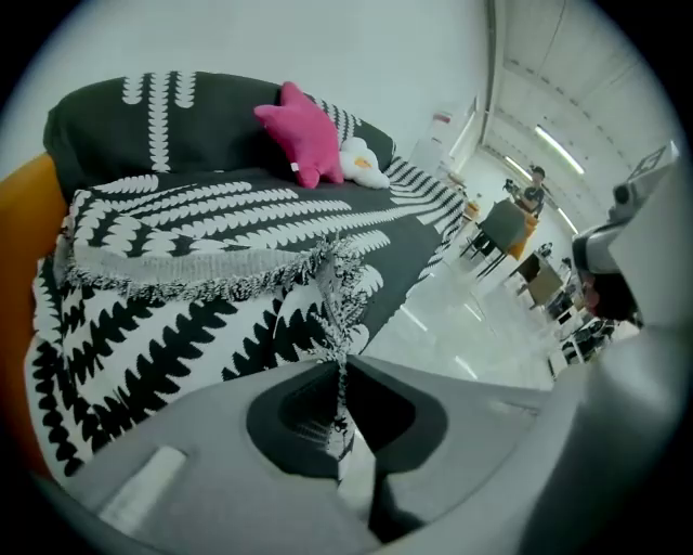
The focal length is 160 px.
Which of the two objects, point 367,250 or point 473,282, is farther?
point 473,282

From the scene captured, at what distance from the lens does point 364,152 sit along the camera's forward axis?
2.262 feet

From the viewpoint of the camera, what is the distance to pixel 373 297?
0.25 metres

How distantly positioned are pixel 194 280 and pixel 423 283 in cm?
115.7

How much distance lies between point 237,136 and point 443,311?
1.28 m

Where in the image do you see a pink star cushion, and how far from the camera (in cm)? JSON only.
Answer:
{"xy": [304, 136], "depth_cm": 35.7}

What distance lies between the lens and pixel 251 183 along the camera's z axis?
32.7 cm

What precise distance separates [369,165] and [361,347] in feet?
2.63

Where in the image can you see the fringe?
(341, 363)

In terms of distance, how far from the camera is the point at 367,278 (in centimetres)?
26.6

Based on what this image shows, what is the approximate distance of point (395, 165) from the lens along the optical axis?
1.00 meters

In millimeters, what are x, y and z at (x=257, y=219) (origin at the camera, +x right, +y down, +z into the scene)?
(-142, -90, 246)

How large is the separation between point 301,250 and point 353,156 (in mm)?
656

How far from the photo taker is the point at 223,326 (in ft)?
0.42

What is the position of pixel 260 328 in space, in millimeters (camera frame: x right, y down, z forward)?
(-79, 52, 142)

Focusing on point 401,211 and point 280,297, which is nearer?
point 280,297

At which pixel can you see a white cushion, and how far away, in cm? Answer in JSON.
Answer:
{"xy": [357, 164], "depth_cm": 64.8}

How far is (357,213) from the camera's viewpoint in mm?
406

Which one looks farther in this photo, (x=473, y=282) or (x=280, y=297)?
(x=473, y=282)

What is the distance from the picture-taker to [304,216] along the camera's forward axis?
299 millimetres
